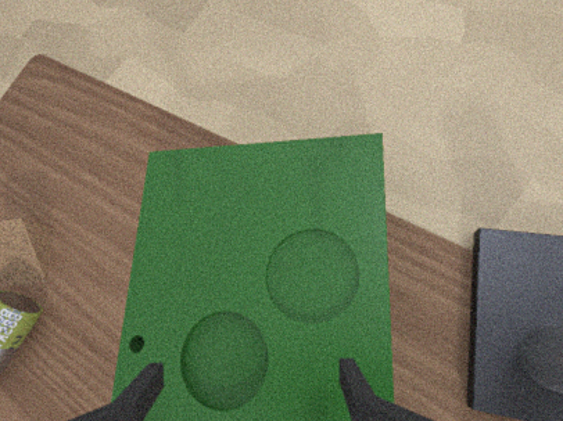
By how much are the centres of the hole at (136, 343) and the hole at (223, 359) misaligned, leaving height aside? 53 mm
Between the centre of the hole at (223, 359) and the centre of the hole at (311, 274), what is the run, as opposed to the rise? 65 mm
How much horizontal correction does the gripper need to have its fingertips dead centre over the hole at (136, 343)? 84 mm
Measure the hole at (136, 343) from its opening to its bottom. 11 mm
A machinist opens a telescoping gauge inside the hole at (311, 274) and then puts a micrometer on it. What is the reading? 51 mm
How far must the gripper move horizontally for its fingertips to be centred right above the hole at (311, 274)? 48 mm
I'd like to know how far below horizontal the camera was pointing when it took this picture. 68 degrees
